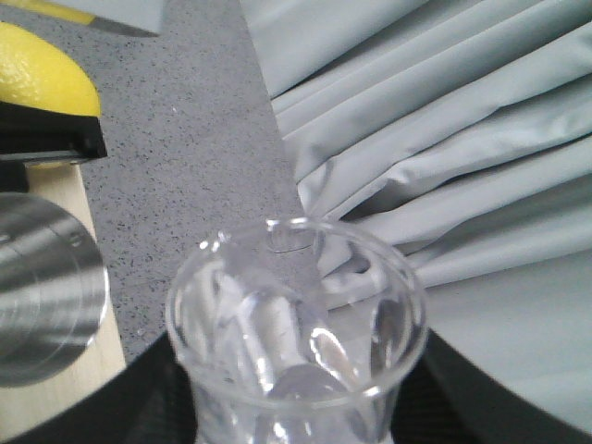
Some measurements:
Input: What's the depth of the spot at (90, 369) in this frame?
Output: 25.9 cm
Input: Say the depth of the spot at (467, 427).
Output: 6.5 cm
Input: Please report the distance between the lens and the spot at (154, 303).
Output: 33.5 cm
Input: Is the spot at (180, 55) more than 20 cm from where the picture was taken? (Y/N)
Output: Y
